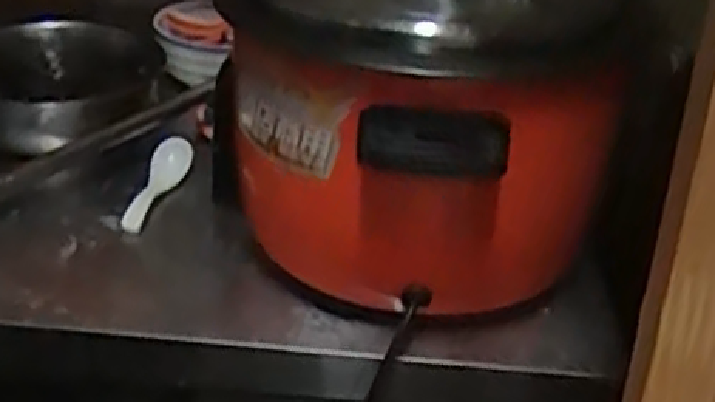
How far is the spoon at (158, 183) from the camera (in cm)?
95.9
